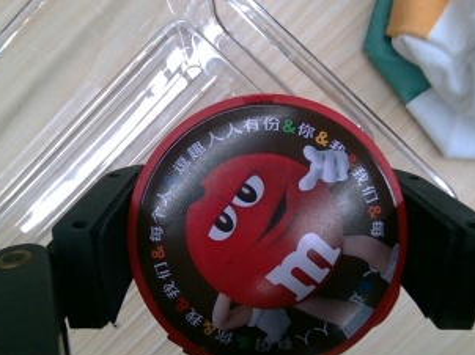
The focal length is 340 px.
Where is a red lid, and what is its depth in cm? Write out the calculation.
Pixel: (266, 234)
Endpoints: (129, 233), (405, 233)
Apparent size = 405 - 129 = 276 px
Actual size ≈ 6.5 cm
Depth = focal length × actual size / apparent size = 340 × 6.5 / 276 = 8.0 cm
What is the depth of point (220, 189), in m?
0.079
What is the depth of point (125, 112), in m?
0.195
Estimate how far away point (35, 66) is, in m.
0.198
